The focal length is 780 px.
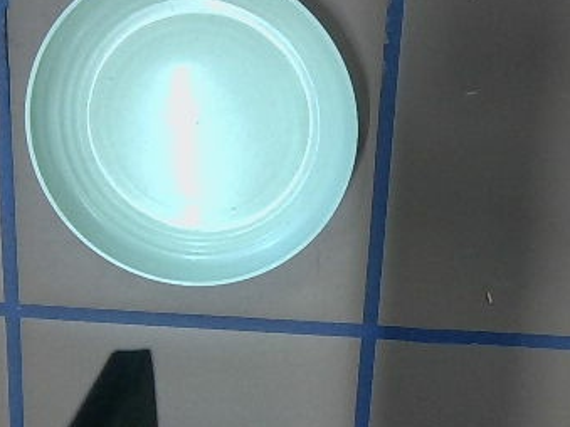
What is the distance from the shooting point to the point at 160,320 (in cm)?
52.7

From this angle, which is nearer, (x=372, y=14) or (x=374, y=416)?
(x=372, y=14)

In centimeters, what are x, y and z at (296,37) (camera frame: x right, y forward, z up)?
(0.7, 47.2, 10.8)

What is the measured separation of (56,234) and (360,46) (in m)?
0.232

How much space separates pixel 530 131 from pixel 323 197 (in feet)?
0.448

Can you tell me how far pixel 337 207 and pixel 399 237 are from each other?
45 mm

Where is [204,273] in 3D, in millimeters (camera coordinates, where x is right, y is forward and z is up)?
(-52, 506, -38)

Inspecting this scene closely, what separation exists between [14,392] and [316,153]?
0.870 ft

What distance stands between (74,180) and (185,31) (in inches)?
4.66

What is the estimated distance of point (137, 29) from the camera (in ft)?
1.574

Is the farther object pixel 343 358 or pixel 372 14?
pixel 343 358

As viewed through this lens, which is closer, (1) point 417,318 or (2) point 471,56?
(2) point 471,56

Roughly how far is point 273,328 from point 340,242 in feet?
0.244

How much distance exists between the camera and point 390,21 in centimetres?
47.1

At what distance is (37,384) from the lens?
0.544 meters

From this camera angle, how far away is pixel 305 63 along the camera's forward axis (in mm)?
476

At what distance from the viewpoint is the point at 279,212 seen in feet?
1.638

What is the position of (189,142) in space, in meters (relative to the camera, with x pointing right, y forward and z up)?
(-0.060, 0.494, 0.045)

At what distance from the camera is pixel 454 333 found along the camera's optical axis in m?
0.514

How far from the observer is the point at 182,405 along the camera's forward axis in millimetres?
540

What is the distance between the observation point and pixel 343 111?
480mm
